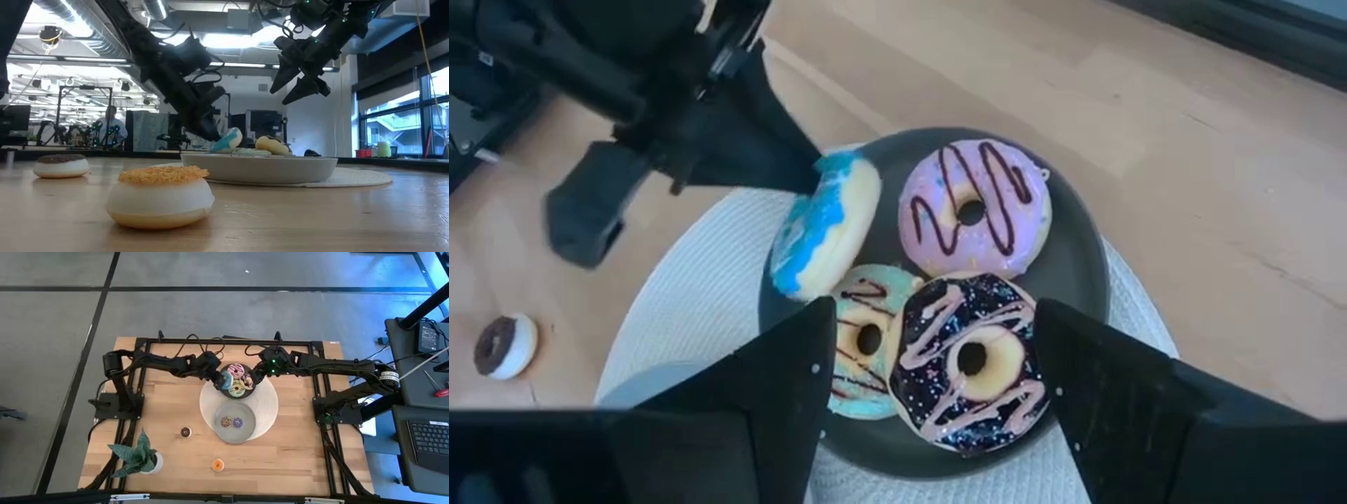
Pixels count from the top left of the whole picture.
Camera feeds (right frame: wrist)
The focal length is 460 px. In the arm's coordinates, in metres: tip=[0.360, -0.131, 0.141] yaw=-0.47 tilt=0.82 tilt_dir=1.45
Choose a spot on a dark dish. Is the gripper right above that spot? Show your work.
Dark dish: pixel (1084, 281)
Spot straight below the gripper: (1008, 385)
Error right in the picture ≈ 0.039 m
Error up in the picture ≈ 0.053 m
Picture right, in the arm's axes = (cos(yaw), sin(yaw)) = (cos(-0.47), sin(-0.47)) = (0.892, -0.453)
Picture up, in the arm's axes = (-sin(yaw), cos(yaw)) = (0.453, 0.892)
Move = error right × picture right + error up × picture up = 0.039 × (0.892, -0.453) + 0.053 × (0.453, 0.892) = (0.059, 0.030) m
Target = tip + move = (0.360, -0.131) + (0.059, 0.030) = (0.419, -0.101) m
Length of the move = √(0.059² + 0.030²) = 0.066 m
Lined up (within 0.02 m)? 0.066 ≥ 0.02, so no
